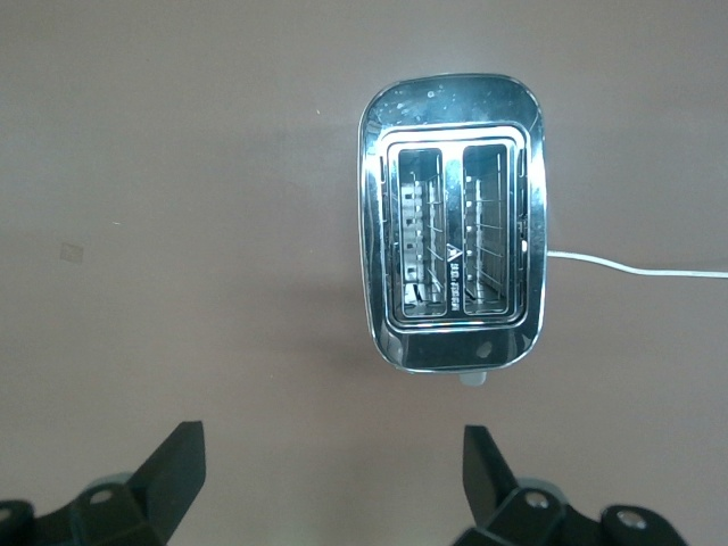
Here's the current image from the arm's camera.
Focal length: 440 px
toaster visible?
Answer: Yes
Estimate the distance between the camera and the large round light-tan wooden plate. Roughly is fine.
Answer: Not in view
